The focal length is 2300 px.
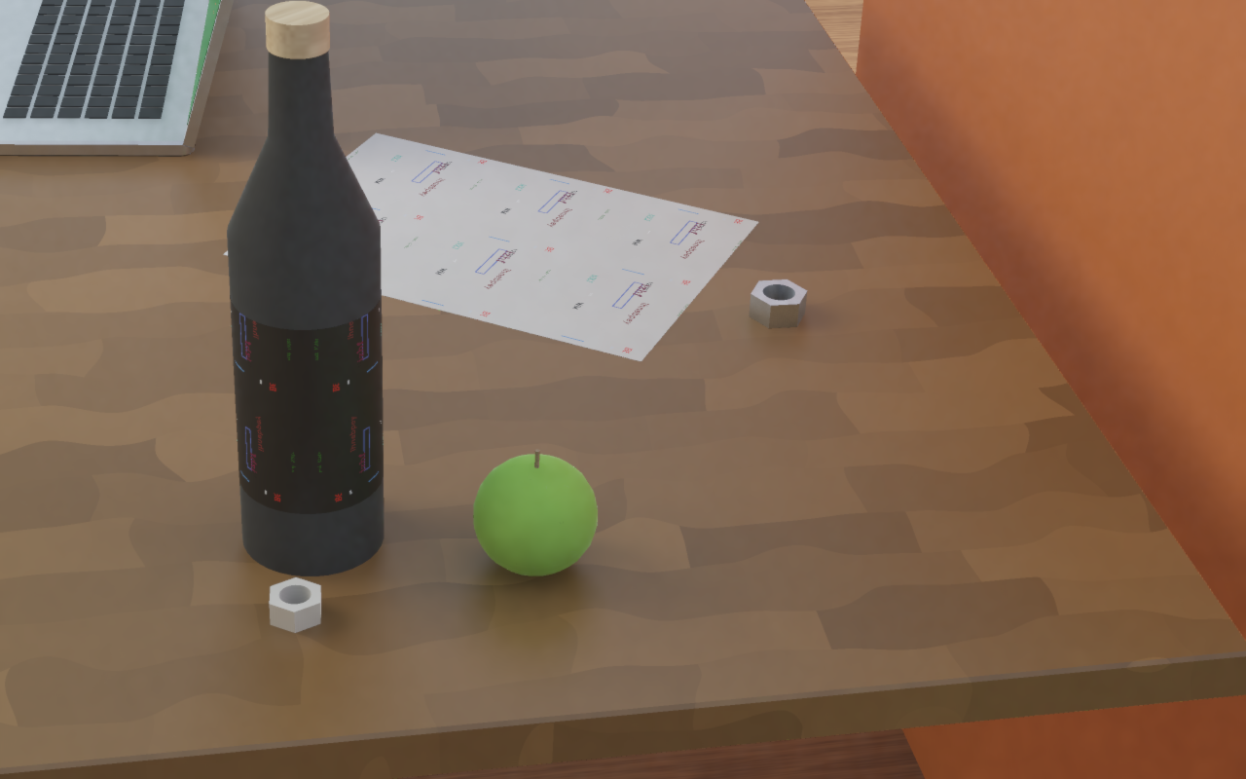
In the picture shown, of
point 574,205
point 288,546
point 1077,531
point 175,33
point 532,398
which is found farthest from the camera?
point 175,33

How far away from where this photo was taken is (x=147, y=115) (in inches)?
65.04

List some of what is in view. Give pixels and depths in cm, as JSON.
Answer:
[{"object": "nut", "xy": [295, 605], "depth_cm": 116.7}]

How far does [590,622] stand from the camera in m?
1.19

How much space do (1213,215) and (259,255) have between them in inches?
24.75

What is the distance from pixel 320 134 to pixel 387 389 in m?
0.29

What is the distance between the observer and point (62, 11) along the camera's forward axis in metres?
1.81

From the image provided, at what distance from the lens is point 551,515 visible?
1185 mm

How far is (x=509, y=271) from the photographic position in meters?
1.50

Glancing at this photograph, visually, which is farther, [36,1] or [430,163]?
[36,1]

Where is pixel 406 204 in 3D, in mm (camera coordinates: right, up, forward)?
(-149, 127, 1580)

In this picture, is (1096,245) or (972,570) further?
(1096,245)

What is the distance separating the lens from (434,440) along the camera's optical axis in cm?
132.8

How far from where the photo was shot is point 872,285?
4.956ft

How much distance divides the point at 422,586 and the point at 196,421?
20.9 centimetres

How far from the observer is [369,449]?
1192mm

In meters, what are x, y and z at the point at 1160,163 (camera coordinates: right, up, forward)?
(0.351, 0.148, 1.500)

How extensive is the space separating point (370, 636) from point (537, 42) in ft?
2.54
